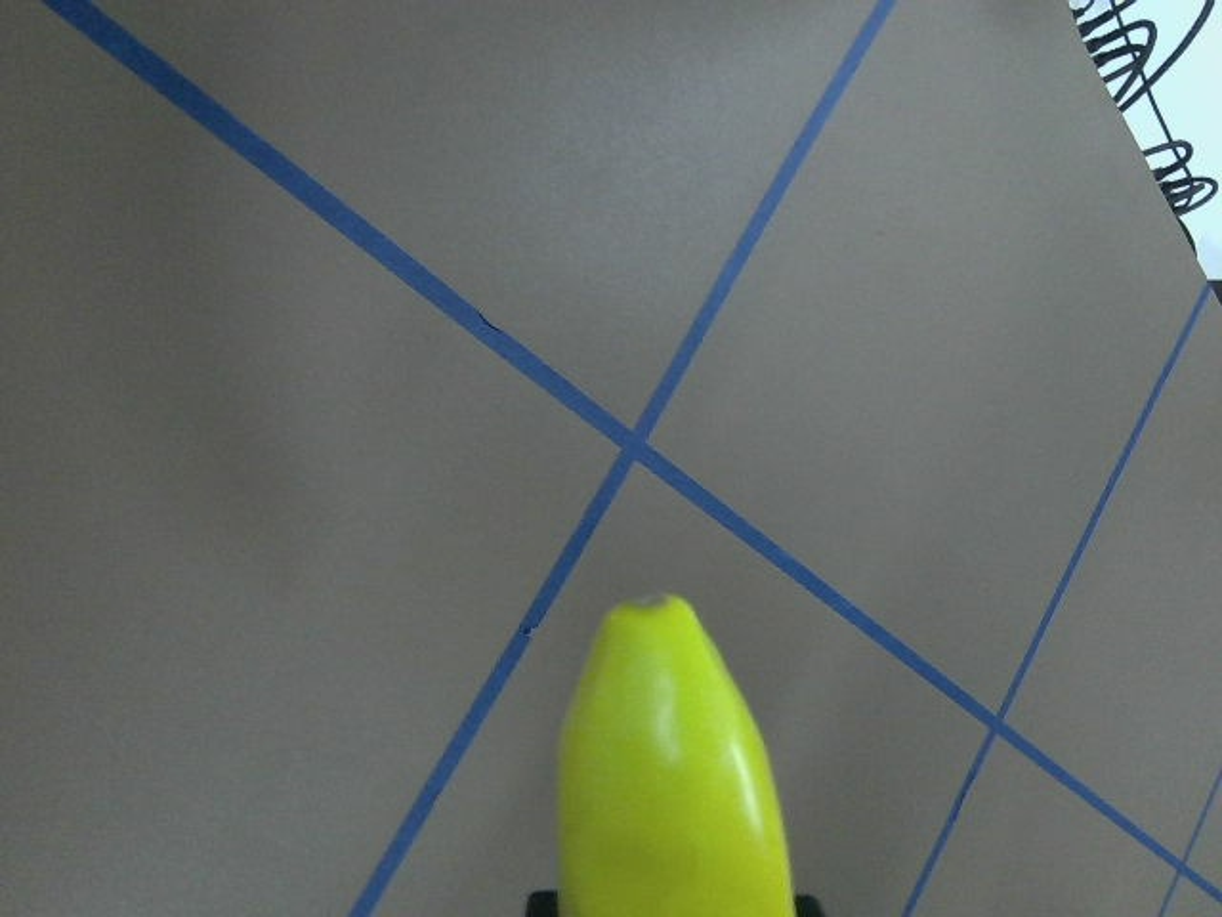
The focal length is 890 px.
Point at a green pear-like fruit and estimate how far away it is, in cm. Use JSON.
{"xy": [673, 831], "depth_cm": 12.9}
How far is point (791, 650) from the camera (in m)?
0.517
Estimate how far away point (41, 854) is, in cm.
32.4
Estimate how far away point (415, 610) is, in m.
0.388
